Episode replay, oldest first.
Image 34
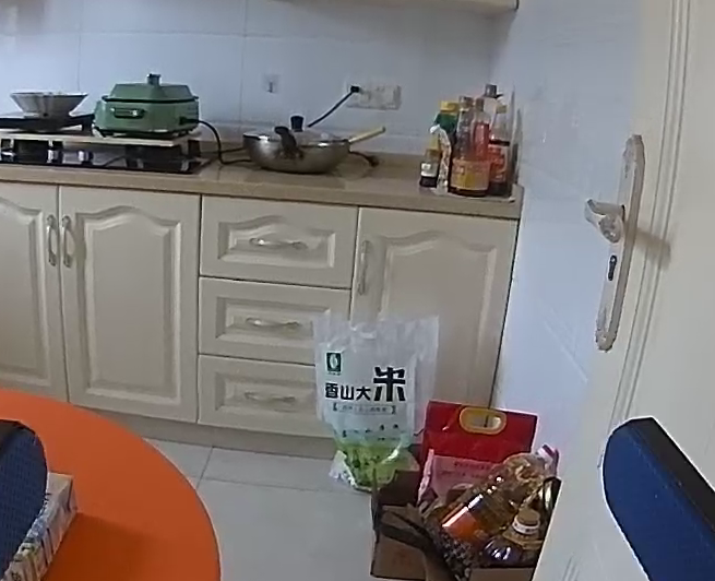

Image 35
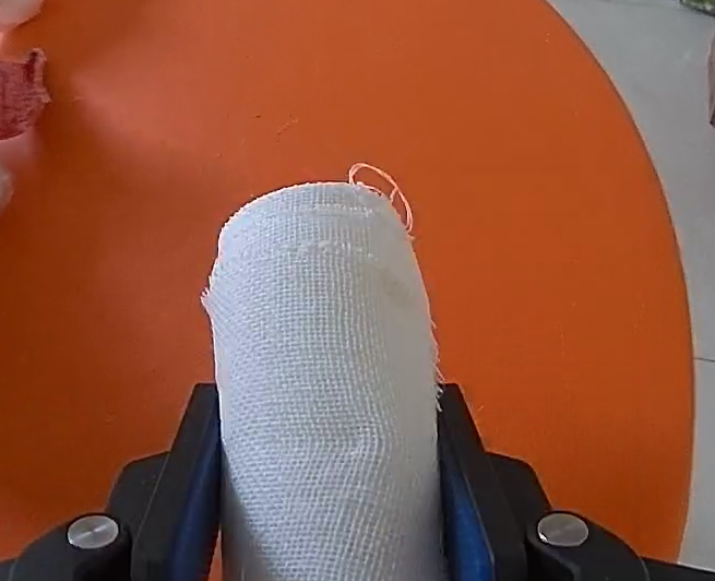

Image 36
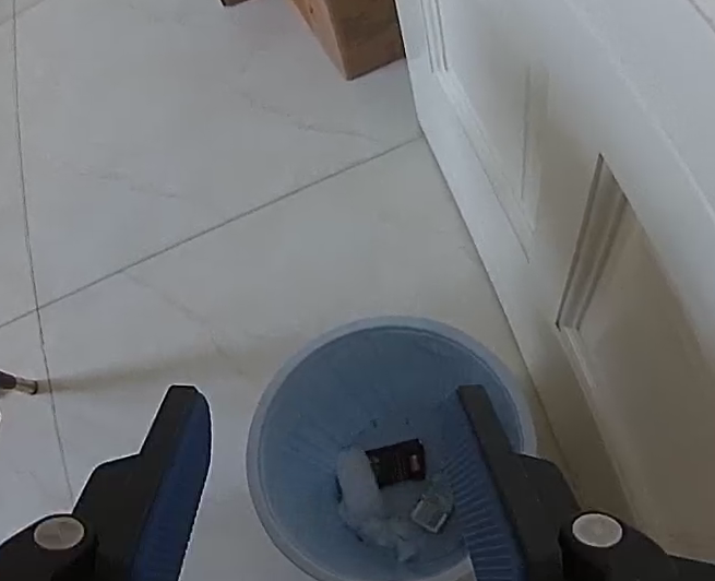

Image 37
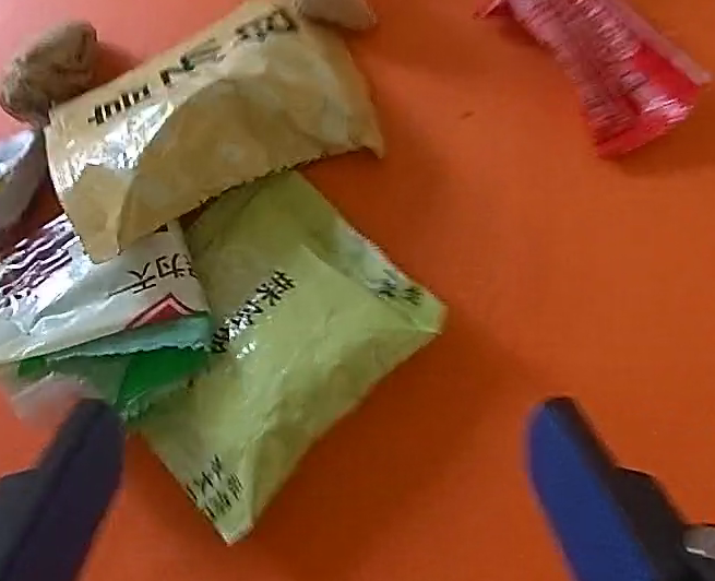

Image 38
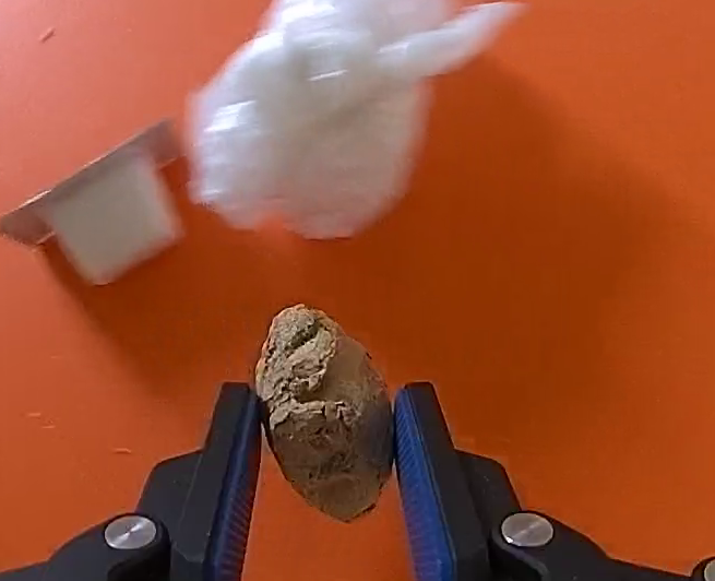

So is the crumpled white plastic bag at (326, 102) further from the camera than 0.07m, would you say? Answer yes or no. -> Yes.
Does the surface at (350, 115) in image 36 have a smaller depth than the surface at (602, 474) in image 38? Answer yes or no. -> No.
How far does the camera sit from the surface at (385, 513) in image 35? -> 0.09m.
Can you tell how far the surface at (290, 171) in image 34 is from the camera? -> 1.86m.
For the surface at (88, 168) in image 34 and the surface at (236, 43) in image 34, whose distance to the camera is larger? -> The surface at (236, 43) in image 34.
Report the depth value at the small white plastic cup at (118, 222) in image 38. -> 0.15m.
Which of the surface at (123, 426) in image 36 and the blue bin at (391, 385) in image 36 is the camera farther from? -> The surface at (123, 426) in image 36.
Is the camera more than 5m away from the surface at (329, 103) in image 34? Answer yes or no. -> No.
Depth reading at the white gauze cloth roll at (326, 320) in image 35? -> 0.10m.
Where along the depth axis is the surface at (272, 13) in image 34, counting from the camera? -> 2.06m.
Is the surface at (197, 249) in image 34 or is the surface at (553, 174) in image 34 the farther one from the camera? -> The surface at (197, 249) in image 34.
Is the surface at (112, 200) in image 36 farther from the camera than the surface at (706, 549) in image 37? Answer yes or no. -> Yes.
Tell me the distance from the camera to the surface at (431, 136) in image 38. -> 0.17m.
